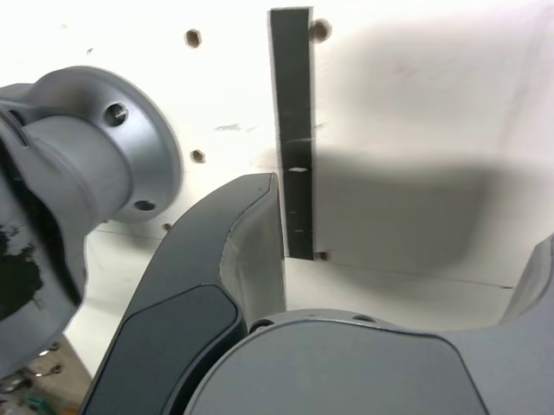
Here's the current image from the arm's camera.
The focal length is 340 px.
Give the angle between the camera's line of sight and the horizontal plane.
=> roughly 53 deg
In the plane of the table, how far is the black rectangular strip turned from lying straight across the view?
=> roughly 86 deg
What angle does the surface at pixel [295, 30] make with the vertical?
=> roughly 89 deg
